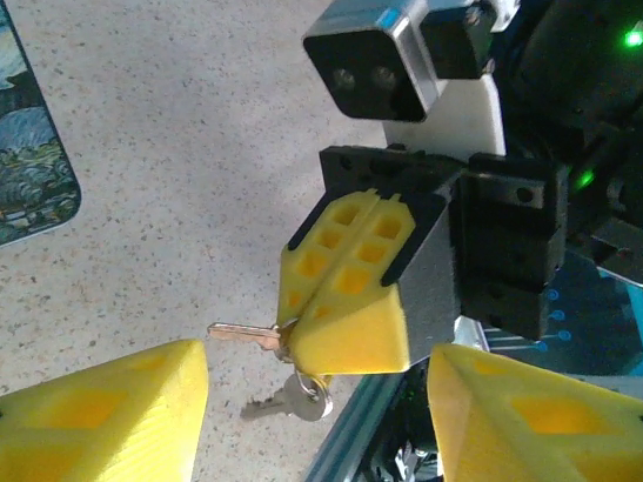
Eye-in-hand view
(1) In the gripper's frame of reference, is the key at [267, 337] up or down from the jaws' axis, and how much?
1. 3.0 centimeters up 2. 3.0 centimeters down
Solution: 2.
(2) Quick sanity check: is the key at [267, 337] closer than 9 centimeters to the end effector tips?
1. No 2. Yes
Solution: 2.
